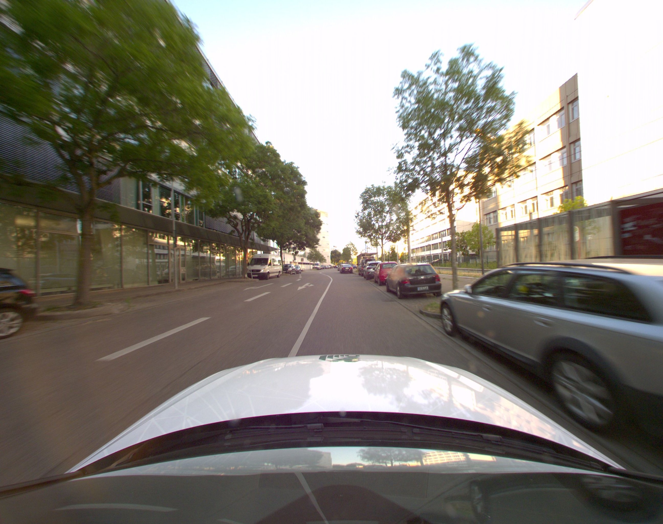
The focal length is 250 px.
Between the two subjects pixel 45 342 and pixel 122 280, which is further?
pixel 122 280

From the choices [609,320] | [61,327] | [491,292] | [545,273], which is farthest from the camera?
[61,327]

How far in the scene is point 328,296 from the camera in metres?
11.1

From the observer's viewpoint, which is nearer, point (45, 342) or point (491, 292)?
point (491, 292)

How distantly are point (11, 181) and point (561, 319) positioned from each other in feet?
39.6

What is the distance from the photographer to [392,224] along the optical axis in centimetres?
1795

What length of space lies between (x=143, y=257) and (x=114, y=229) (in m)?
2.37

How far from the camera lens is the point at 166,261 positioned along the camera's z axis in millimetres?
17131

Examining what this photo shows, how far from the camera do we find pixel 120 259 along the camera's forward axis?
1363cm

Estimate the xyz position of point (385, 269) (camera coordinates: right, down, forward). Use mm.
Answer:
(3136, 586, 15901)

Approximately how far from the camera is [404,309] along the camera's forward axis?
798cm

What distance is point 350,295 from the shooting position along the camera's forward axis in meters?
11.5

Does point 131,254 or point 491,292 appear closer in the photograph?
point 491,292

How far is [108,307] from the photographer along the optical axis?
7.85 m

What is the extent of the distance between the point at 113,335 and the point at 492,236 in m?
40.7

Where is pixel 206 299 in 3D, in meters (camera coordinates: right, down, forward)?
(-5.56, 1.66, 10.61)

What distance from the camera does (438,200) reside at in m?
7.19

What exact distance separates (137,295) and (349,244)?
50.8 meters

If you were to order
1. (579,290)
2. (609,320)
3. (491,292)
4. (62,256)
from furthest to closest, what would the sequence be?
(62,256) > (491,292) > (579,290) > (609,320)

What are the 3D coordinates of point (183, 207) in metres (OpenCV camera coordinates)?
(-11.75, -4.04, 19.13)

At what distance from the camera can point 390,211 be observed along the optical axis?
18.3m

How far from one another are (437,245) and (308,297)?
7402 centimetres

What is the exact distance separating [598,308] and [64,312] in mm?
11280
